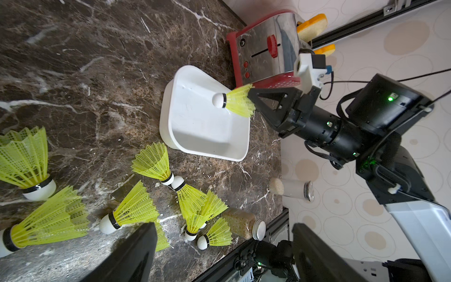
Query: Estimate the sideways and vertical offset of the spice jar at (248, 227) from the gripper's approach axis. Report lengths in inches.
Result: The gripper should go 2.4 inches to the right and 10.4 inches down.
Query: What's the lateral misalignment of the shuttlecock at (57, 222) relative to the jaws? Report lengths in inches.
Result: 7.3 inches to the left, more or less.
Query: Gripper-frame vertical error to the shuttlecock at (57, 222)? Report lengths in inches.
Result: Move 2.7 inches down.
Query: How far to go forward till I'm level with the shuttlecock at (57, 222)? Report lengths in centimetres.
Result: Looks like 5.6 centimetres.
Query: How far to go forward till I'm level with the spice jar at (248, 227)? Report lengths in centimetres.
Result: About 19.2 centimetres.
